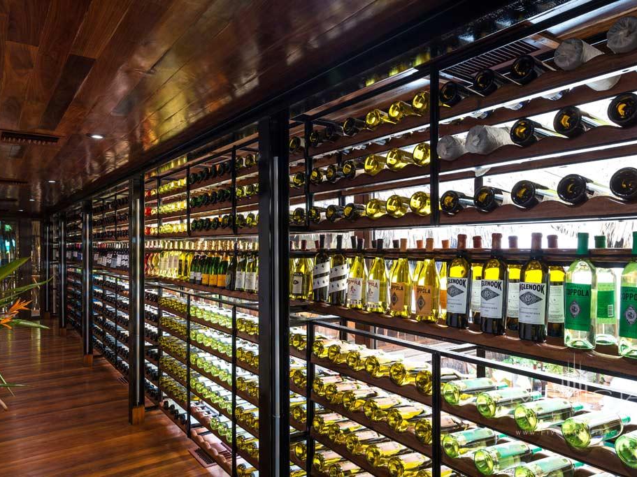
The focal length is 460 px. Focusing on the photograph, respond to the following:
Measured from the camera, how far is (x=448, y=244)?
1690mm

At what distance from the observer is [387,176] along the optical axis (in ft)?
6.00

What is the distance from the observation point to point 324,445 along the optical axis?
2.23 meters

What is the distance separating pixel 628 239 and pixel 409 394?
0.95 meters

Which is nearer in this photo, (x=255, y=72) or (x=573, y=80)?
(x=573, y=80)

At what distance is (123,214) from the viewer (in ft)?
19.0

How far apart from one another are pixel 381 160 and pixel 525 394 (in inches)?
42.2

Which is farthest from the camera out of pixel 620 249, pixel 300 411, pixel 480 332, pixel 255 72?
pixel 300 411

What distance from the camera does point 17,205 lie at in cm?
839

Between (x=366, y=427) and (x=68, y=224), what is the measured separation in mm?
9386

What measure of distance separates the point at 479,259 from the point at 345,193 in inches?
36.3

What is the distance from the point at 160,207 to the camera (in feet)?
14.3

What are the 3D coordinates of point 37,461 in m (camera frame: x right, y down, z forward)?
(-2.18, 1.74, 3.61)

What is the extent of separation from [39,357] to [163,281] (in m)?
3.83

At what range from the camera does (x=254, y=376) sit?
3.09 meters

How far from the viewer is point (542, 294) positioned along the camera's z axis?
1321mm

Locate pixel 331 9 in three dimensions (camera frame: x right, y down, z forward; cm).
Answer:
(4, -72, 143)

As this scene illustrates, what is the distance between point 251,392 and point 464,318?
73.2 inches

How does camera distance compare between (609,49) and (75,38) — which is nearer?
(609,49)

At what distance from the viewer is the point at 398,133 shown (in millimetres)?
1805

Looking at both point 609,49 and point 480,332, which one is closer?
point 609,49

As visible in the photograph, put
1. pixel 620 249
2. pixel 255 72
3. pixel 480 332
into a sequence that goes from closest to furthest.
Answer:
pixel 620 249, pixel 480 332, pixel 255 72

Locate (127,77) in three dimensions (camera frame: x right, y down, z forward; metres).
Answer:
(-0.83, -0.70, 2.02)
